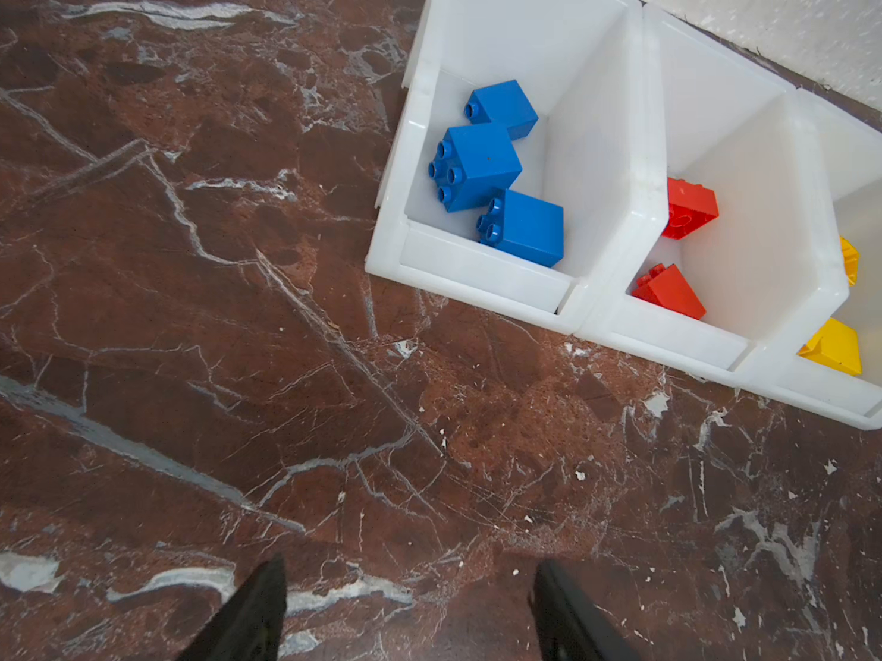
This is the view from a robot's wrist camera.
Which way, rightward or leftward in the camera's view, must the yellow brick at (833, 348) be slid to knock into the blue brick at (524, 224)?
leftward
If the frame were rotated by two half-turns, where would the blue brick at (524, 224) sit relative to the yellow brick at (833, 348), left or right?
left
